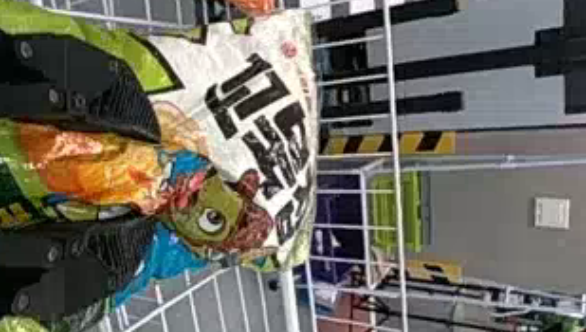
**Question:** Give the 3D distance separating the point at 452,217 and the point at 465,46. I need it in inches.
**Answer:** Approximately 30.5 in.

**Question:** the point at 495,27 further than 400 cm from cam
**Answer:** No

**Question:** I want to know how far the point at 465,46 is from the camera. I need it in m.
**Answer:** The depth is 1.761 m.

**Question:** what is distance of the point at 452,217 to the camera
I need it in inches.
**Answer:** The depth is 76.4 in.

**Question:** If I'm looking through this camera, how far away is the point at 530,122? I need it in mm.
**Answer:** 1712 mm or so.

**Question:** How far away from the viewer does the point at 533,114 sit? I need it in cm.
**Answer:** Roughly 169.9 cm.

